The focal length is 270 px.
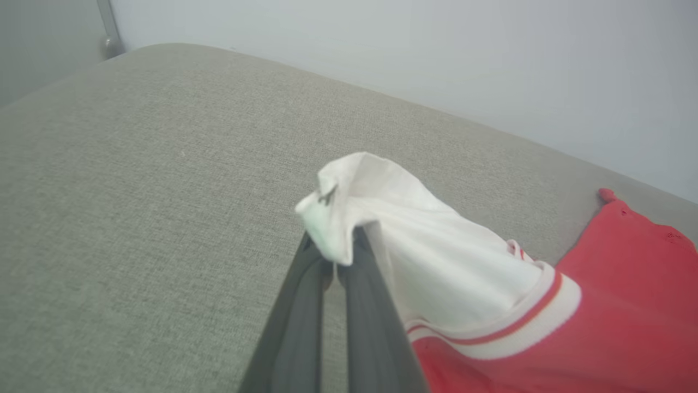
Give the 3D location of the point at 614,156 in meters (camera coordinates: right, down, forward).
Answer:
(0.626, -0.073, 0.592)

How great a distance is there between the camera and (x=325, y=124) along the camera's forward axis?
28.6cm

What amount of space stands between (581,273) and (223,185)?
0.298m

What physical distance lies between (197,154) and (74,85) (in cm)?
17.4

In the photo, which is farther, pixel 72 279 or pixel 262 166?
pixel 262 166

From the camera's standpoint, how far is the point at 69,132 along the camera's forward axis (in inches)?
8.08

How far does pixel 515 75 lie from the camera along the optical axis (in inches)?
20.32

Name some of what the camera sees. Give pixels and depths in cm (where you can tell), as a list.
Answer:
- white sleeve [382, 218]
- pale wall [437, 55]: 51.5 cm

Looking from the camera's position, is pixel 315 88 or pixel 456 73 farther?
pixel 456 73

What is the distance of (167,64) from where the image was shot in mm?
323

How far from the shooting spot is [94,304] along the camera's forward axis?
133 millimetres

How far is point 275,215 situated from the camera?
190 mm

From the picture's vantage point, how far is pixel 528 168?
32.3 cm

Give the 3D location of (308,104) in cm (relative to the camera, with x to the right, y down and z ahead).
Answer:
(-4.5, -9.8, 31.2)

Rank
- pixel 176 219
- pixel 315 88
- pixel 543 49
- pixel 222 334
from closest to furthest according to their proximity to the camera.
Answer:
pixel 222 334 < pixel 176 219 < pixel 315 88 < pixel 543 49

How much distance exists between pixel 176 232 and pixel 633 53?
75.4cm

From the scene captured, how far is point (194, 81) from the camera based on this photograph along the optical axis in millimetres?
298

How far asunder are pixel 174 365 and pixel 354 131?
0.238 meters
